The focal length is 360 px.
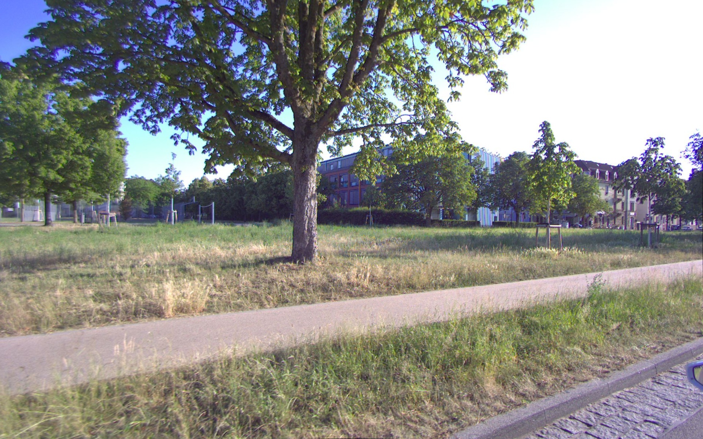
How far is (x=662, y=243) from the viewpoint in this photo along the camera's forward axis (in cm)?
1649

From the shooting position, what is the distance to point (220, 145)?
790cm

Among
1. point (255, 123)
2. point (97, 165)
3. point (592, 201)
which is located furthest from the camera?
point (592, 201)

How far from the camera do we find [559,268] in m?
9.53

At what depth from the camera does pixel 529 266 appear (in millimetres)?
9262

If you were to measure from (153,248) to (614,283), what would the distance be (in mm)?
10433

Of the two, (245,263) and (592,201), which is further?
(592,201)

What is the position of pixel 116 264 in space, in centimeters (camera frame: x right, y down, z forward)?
(-439, 75, 667)

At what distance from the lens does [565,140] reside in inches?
492

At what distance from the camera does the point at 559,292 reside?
587 centimetres

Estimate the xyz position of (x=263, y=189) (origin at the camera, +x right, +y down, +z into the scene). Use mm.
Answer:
(-13690, -4735, 54184)

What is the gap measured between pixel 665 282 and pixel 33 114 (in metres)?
31.4

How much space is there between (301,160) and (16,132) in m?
27.2

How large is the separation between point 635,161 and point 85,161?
32298mm

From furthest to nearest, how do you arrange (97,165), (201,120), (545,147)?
(97,165), (545,147), (201,120)

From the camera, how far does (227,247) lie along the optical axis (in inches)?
402

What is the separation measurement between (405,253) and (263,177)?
157ft

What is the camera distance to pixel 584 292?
6039 millimetres

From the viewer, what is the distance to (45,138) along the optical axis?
26.0 meters

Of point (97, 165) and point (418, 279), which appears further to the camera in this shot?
point (97, 165)

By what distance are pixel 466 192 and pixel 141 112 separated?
3442 centimetres

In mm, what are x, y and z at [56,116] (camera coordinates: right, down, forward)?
(-18466, -6340, 22395)

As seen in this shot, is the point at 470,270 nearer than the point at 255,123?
No
